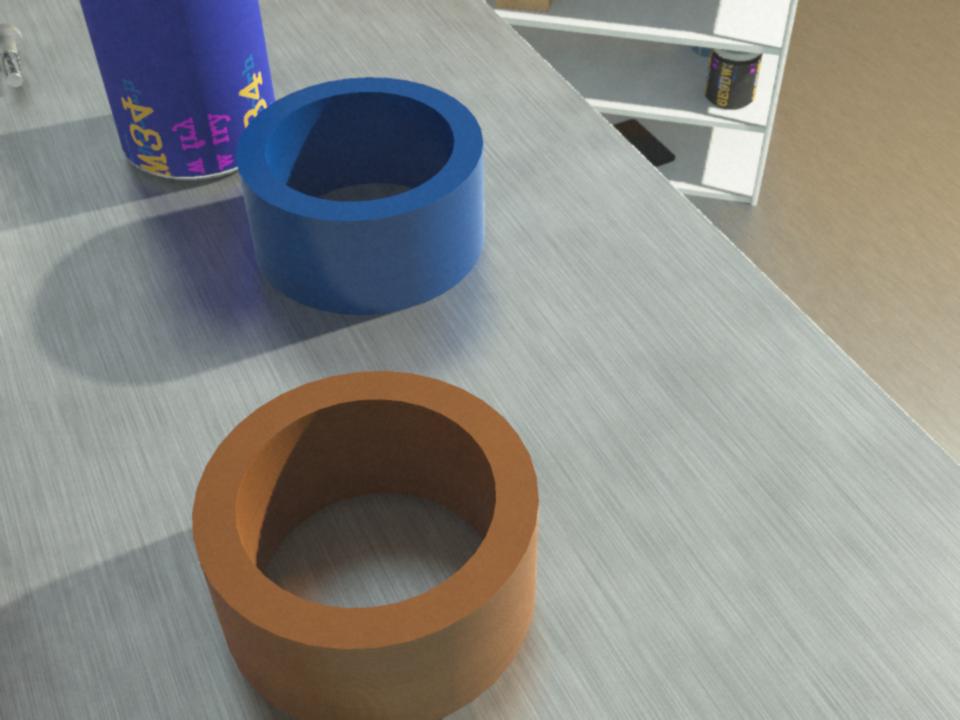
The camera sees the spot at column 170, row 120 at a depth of 491 millimeters.
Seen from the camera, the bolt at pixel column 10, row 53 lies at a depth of 578 millimeters.
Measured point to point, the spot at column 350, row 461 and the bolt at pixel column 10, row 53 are 340 millimeters apart.
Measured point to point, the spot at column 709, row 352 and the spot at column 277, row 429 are 177 millimeters apart.
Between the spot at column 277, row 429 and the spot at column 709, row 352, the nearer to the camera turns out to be the spot at column 277, row 429.
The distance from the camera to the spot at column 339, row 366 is 434 millimeters.
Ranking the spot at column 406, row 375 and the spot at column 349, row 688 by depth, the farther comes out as the spot at column 406, row 375.
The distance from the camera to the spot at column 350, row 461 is 377 millimeters.
